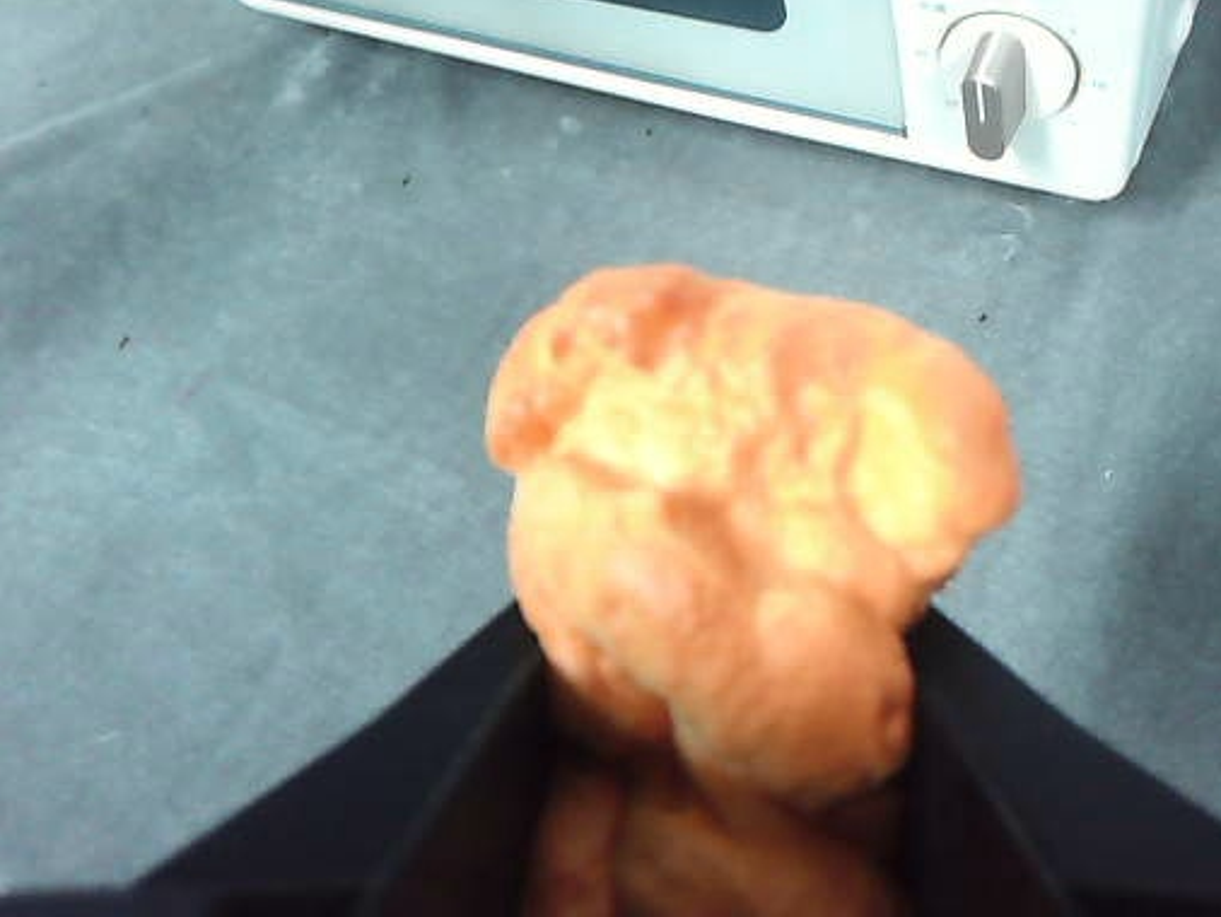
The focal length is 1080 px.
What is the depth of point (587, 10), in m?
0.36
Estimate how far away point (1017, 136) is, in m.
0.30
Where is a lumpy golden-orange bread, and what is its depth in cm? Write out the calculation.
Location: (754, 469)
Edges: (671, 752), (794, 295)
Apparent size = √((794 - 671)² + (752 - 295)²) = 473 px
Real size ≈ 4.0 cm
Distance = focal length × real size / apparent size = 1080 × 4.0 / 473 = 9.1 cm
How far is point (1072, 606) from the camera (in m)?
0.29
